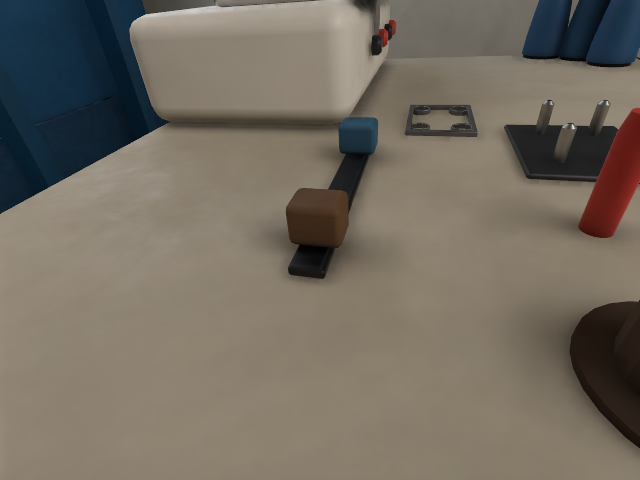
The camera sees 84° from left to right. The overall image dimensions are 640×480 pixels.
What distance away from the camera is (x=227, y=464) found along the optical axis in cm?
22.7

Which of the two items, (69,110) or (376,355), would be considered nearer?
(376,355)

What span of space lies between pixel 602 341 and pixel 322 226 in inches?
9.83

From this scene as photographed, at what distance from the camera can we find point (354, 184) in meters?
0.505

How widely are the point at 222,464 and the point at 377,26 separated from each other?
0.971 meters

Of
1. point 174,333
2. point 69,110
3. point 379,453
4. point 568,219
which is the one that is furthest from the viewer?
point 69,110

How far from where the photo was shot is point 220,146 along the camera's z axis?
0.703 m

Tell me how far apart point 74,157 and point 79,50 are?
696 mm

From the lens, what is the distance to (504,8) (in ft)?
7.806

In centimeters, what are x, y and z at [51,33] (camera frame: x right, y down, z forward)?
(-161.5, -124.2, 214.8)

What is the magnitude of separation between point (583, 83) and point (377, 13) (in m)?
0.551

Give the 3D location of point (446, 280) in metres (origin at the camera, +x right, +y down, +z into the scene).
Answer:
(0.124, 0.040, 0.351)

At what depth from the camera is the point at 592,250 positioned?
14.69 inches

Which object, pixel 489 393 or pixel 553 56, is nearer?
pixel 489 393

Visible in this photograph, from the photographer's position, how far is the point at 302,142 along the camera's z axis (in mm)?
691

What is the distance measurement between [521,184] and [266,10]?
53.9 centimetres

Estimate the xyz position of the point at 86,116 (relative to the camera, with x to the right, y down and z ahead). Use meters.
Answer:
(-1.570, -0.831, 2.402)

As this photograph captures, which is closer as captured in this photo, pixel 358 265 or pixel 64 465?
pixel 64 465

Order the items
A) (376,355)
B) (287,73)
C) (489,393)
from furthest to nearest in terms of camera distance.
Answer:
(287,73) > (376,355) > (489,393)

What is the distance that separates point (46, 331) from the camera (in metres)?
0.330

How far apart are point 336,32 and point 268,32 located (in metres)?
0.128

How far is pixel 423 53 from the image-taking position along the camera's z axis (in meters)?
2.647

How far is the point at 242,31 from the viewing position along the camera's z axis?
672 mm
